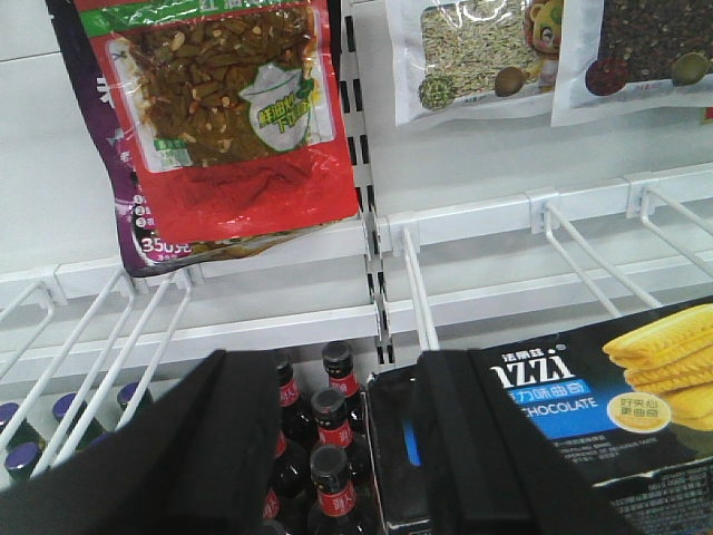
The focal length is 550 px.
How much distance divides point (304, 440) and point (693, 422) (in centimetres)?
42.7

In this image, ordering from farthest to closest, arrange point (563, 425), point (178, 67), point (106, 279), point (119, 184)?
point (106, 279) > point (119, 184) > point (178, 67) > point (563, 425)

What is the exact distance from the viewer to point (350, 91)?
464 millimetres

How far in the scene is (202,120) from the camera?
1.172ft

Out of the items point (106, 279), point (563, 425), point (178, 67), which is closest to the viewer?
point (563, 425)

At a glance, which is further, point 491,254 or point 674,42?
point 491,254

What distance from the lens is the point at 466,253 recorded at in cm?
54.0

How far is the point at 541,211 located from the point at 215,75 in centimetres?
30.4

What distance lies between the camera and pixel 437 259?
0.54 m

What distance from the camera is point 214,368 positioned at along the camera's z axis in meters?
0.10

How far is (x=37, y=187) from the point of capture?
0.48m

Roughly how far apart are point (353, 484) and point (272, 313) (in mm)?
180

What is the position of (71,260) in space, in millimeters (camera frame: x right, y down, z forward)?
(-256, 14, 516)

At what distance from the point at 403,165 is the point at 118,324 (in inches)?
11.61

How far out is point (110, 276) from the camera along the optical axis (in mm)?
497

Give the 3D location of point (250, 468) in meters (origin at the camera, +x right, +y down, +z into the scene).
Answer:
(-0.015, 0.035, 0.087)

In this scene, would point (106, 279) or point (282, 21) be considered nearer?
point (282, 21)

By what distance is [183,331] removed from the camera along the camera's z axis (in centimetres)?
55.4

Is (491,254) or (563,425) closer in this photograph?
(563,425)

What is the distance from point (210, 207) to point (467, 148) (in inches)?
9.25

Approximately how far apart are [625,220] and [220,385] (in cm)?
52.1

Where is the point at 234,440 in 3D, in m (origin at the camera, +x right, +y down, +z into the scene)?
(-0.017, 0.030, 0.086)

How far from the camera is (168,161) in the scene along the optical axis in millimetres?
371
